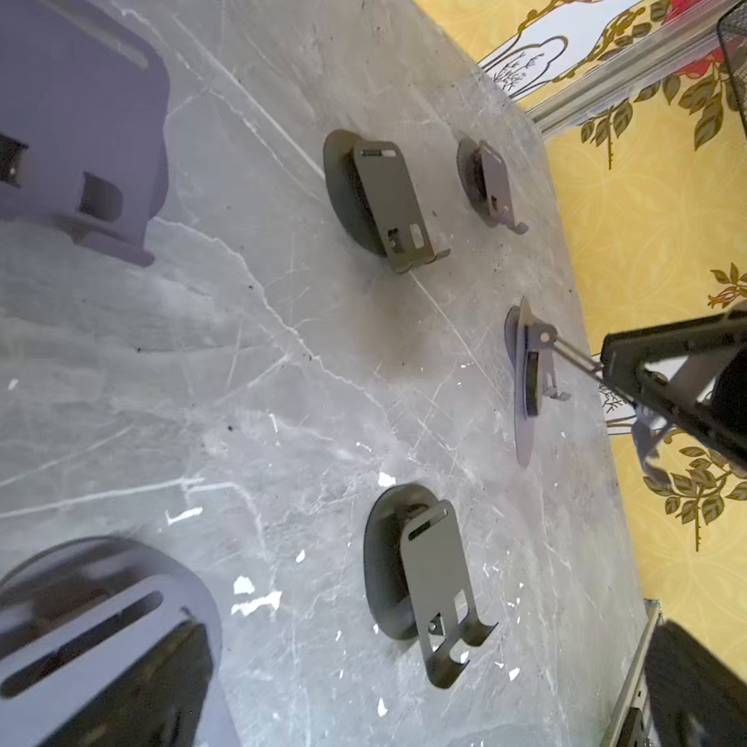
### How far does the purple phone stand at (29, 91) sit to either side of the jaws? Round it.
Left: 0.12 m.

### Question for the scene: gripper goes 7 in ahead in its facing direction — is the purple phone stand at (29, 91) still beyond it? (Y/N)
N.

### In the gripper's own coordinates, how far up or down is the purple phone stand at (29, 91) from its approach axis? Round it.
Up: 0.10 m.

